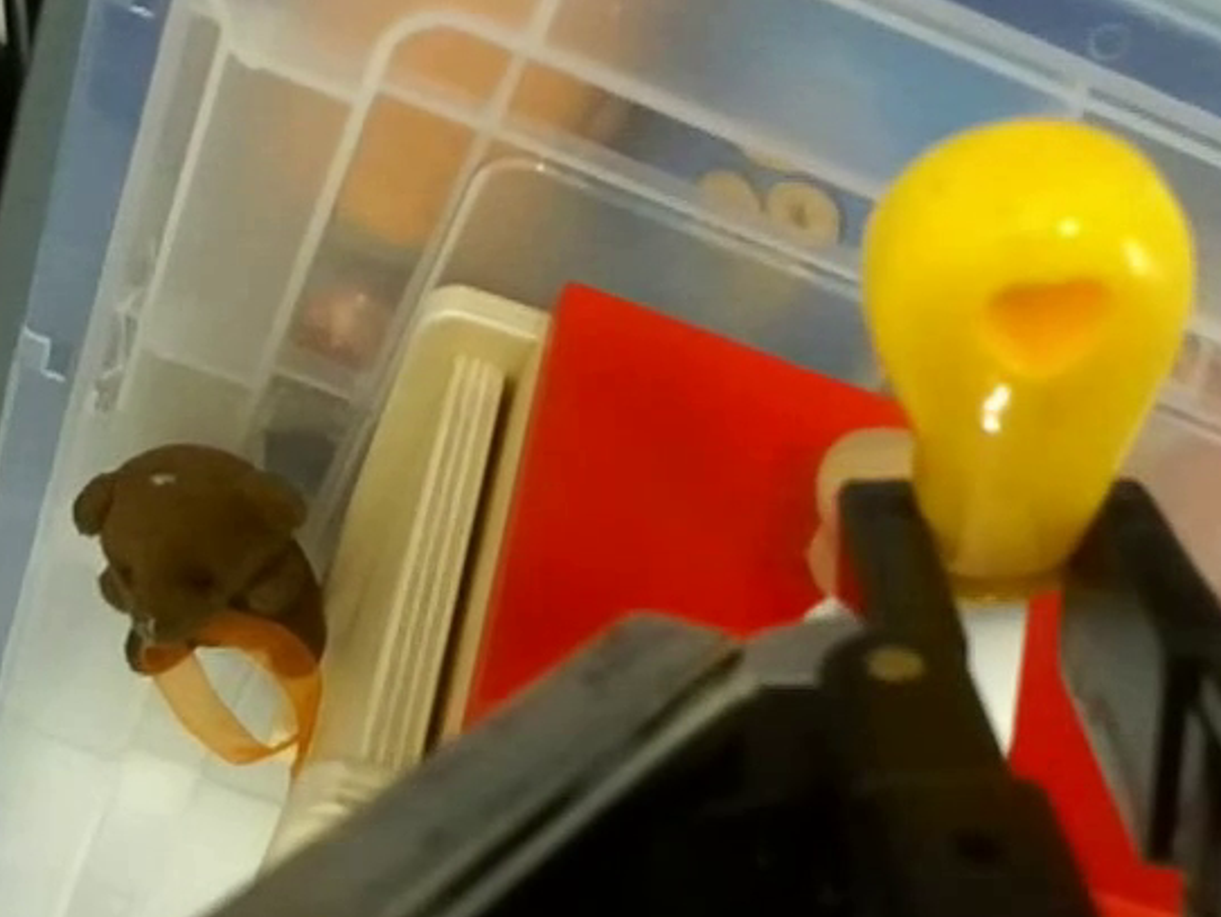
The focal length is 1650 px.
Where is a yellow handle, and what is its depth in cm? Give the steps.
Position in the image: (1028, 244)
Endpoints: (895, 391), (1190, 309)
Apparent size = sqrt((1190 - 895)^2 + (391 - 309)^2) = 306 px
Physical size: about 2.8 cm
Depth = focal length * physical size / apparent size = 1650 * 2.8 / 306 = 15.1 cm
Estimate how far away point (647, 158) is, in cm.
27.6
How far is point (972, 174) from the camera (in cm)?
14.9
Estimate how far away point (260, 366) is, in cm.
31.4
